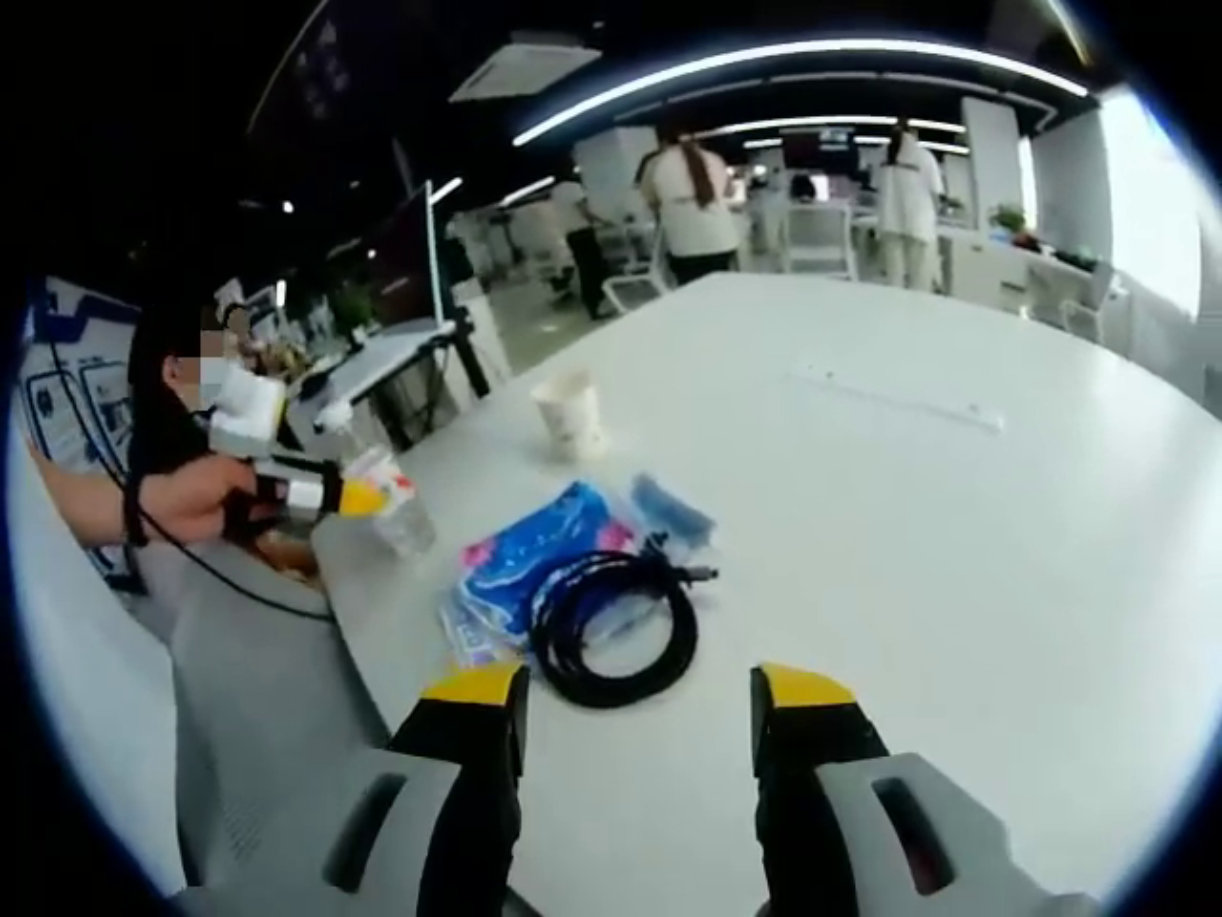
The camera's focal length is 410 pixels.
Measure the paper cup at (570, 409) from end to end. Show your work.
Physical size ≈ 9.7 cm
Edge pixels: (557, 377), (590, 456)
Apparent size = √((590 − 557)² + (456 − 377)²) = 86 px
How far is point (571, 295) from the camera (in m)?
4.15
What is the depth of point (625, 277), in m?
2.21
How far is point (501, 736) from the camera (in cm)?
6.9
